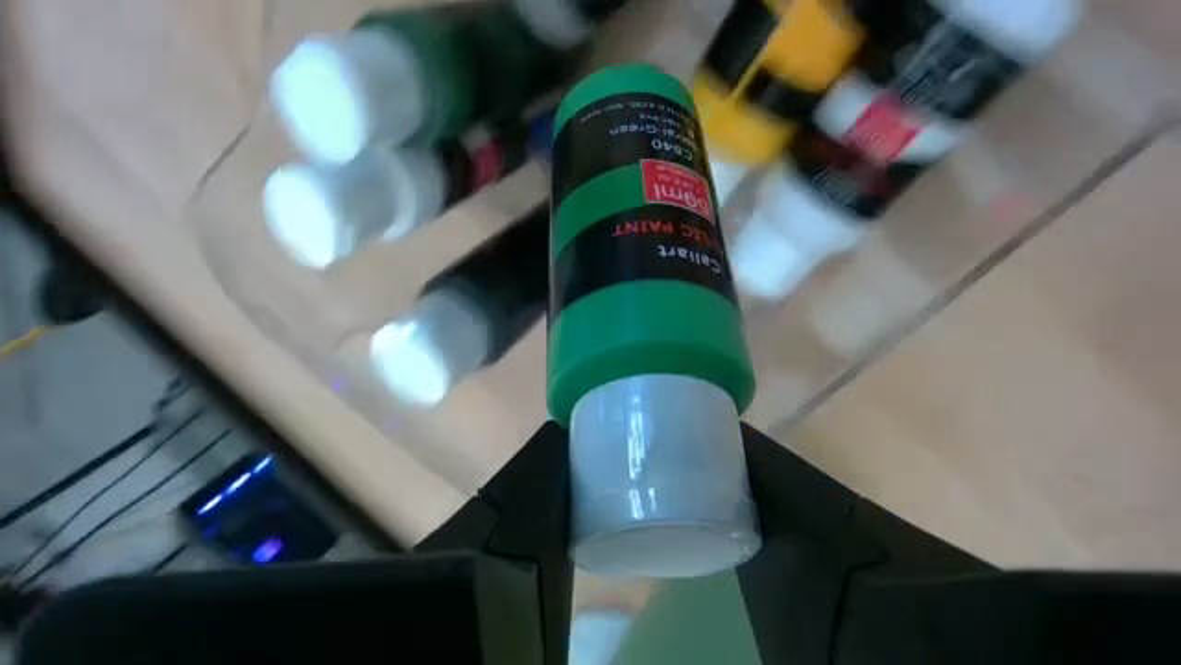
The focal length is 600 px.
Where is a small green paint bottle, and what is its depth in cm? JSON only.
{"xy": [650, 357], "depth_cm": 8.7}
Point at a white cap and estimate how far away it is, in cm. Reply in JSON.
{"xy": [661, 525], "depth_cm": 7.5}
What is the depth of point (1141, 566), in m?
0.21
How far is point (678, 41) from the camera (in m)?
0.19
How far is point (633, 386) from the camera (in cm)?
8.6
